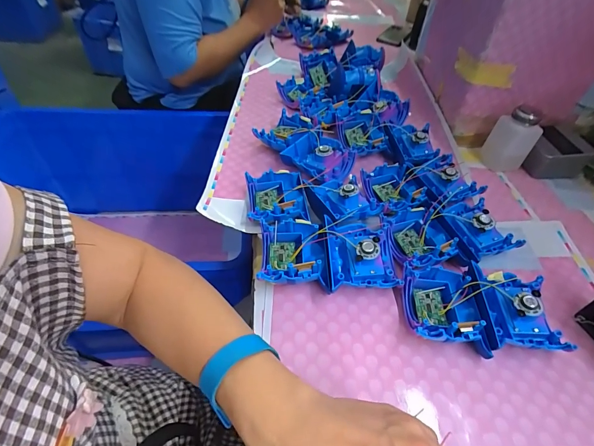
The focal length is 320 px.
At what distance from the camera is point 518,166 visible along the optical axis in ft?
1.804

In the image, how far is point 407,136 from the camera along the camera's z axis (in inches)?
21.38

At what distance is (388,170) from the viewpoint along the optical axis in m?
0.481

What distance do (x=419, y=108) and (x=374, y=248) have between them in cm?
44.5

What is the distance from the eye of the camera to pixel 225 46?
86.2cm

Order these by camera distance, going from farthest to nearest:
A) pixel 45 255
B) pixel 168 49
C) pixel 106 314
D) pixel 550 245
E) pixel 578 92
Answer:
pixel 168 49, pixel 578 92, pixel 550 245, pixel 106 314, pixel 45 255

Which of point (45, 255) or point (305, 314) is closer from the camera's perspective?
point (45, 255)

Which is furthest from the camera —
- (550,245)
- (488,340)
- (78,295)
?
(550,245)

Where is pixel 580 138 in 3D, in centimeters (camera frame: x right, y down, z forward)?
(52.4, -15.5, 58.3)

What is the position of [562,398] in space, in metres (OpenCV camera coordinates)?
(0.253, 0.168, 0.306)

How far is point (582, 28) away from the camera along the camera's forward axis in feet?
1.497

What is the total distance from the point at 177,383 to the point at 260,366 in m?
0.295

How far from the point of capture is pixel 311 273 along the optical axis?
0.350m

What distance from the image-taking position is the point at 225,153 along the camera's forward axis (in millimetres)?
540

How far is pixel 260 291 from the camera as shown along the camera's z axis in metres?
0.373

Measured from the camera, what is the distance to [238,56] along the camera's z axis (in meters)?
0.894

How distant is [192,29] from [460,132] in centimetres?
61.4

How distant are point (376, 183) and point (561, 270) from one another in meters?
0.260

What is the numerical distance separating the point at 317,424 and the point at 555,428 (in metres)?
0.252

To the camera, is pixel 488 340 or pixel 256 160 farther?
pixel 256 160

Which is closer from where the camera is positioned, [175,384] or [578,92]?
[175,384]

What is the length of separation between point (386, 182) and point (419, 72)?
1.197 ft

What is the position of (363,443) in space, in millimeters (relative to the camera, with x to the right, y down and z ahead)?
(37, 120, 177)
